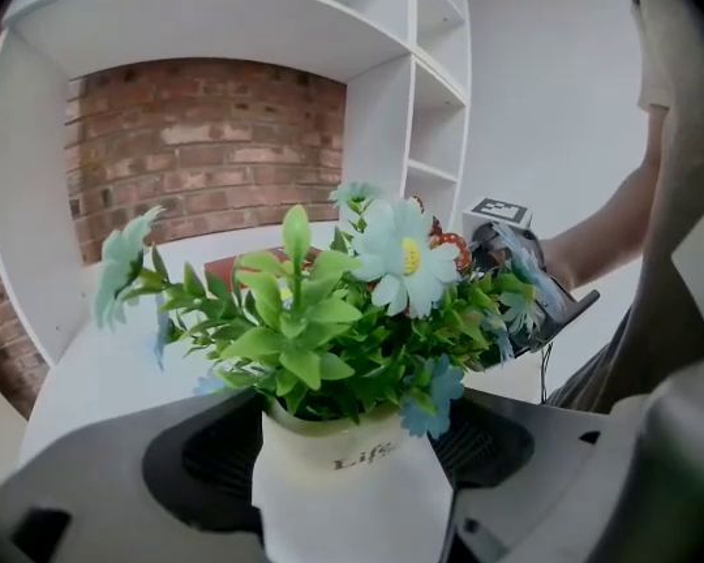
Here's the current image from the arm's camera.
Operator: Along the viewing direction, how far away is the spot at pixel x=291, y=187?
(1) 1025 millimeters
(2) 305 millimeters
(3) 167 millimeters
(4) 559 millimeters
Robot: (4)
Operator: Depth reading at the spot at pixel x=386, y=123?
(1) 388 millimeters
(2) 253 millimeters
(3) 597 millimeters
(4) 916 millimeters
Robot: (1)
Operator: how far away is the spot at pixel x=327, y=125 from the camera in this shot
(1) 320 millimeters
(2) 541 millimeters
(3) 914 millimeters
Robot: (2)
